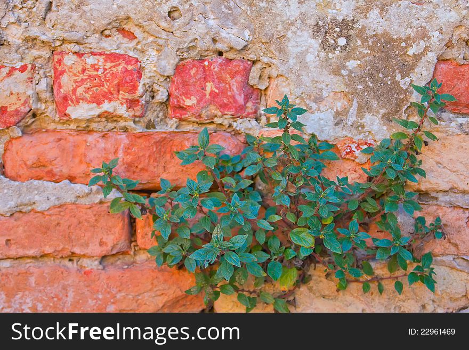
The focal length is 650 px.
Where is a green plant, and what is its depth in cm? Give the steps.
Position in the image: (289, 210)
Endpoints: (113, 210), (438, 218)
Span in the image = √((438 - 113)² + (218 - 210)²) = 325 px
Actual span ≈ 37.0 cm
Distance = focal length × actual span / span in the image = 650 × 37.0 / 325 = 74.0 cm
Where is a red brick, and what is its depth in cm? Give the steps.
Position in the image: (212, 89)
Endpoints: (170, 91), (257, 89)
Span in the image = √((257 - 170)² + (91 - 89)²) = 87 px
Actual span ≈ 10.3 cm
Distance = focal length × actual span / span in the image = 650 × 10.3 / 87 = 77.0 cm
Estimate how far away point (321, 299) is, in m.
0.791
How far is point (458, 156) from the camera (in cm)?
76.3
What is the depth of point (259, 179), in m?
0.786
